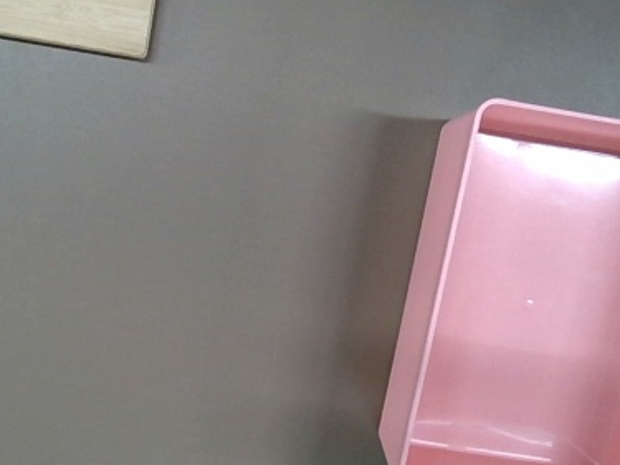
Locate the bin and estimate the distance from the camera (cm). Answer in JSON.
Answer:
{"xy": [438, 290], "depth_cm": 49.9}

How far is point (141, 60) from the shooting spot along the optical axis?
1.779 feet

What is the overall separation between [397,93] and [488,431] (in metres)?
0.33

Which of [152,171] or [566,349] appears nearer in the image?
[152,171]

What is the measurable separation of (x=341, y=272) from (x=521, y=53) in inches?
9.65

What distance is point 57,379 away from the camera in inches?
22.24

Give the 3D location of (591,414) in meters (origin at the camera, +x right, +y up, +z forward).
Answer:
(0.266, -0.174, 0.639)

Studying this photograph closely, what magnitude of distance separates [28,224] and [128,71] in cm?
16.1

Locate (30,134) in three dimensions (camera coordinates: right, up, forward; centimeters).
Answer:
(-24.4, 8.6, 53.6)

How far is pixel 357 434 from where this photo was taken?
24.06 inches

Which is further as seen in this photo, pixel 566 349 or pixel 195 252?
pixel 566 349

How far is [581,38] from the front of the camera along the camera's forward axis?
0.59 metres

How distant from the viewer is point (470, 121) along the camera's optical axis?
49.8cm

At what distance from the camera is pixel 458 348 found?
614 millimetres

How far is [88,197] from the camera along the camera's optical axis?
0.55 meters

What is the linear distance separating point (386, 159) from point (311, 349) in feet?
0.61

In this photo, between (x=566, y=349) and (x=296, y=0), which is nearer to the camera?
(x=296, y=0)

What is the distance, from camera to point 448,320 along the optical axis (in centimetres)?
60.9
